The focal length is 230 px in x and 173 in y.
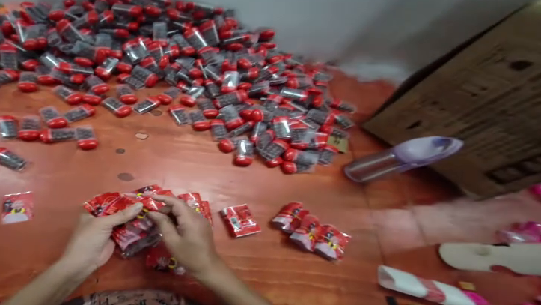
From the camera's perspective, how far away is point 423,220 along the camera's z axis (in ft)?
2.328

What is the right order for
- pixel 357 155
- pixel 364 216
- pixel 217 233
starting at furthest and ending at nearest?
pixel 357 155 > pixel 364 216 > pixel 217 233

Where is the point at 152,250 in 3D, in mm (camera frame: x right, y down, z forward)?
(-177, 210, 325)

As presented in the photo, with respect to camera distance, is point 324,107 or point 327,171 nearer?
point 327,171

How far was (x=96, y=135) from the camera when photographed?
0.407m

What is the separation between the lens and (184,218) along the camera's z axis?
25.4 cm

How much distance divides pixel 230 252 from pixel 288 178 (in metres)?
0.251

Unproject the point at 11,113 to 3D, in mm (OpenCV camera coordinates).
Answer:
(-514, -123, 341)

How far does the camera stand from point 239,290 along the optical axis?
273mm

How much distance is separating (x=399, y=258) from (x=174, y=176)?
0.507 metres

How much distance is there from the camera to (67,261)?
178mm

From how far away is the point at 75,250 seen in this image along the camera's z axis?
186 millimetres

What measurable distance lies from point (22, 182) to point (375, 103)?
1047 millimetres

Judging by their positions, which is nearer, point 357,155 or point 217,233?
point 217,233

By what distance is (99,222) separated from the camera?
0.703 ft

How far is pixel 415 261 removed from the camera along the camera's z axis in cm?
61.7

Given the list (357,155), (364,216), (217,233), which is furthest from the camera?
(357,155)

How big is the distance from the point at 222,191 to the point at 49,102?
0.469m

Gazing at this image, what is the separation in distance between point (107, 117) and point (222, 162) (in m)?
0.287

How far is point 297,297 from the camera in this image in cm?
42.1

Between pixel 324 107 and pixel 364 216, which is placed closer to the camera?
pixel 364 216

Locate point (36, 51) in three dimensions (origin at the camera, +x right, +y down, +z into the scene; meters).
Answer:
(-0.526, -0.330, 0.431)

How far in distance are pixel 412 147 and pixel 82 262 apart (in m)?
0.613
